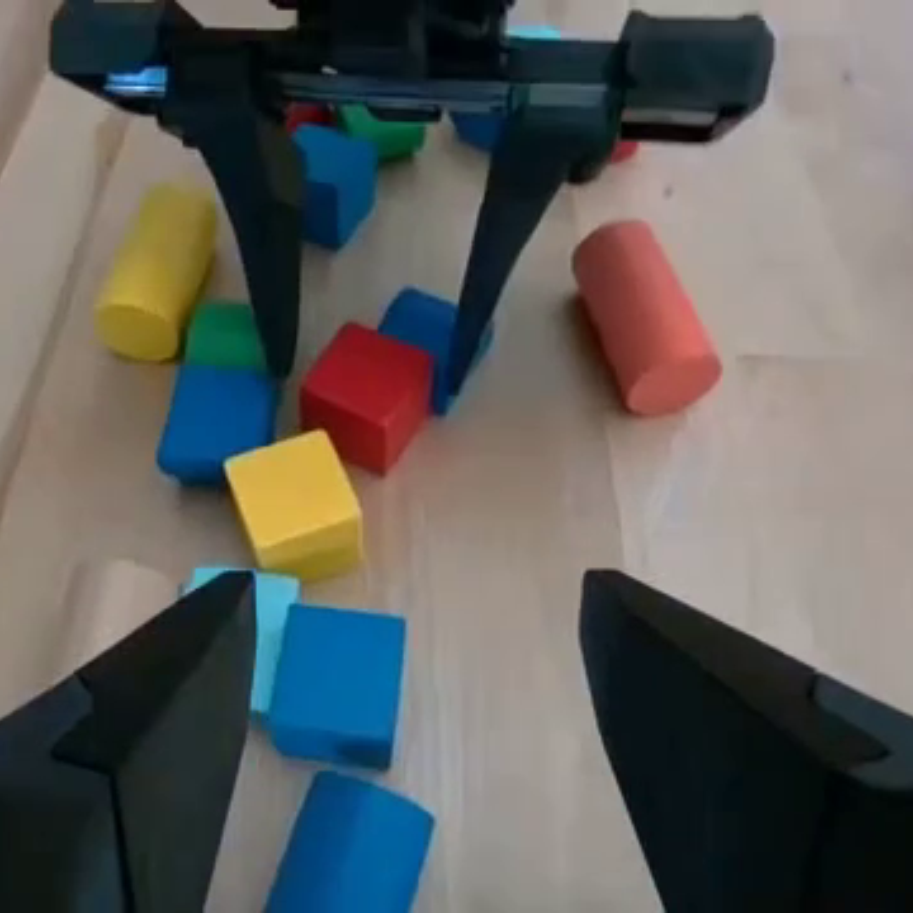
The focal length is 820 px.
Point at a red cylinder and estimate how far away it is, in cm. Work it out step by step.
Location: (640, 320)
Edge pixels: (599, 227), (683, 408)
Span in pixels = √((683 - 599)² + (408 - 227)²) = 200 px
Physical span ≈ 6.7 cm
Depth = focal length × physical span / span in pixels = 820 × 6.7 / 200 = 27.5 cm
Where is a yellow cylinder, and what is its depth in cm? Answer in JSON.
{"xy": [150, 267], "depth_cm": 27.0}
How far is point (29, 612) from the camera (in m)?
0.234
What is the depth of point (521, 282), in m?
0.298
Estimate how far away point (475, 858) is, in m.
0.196
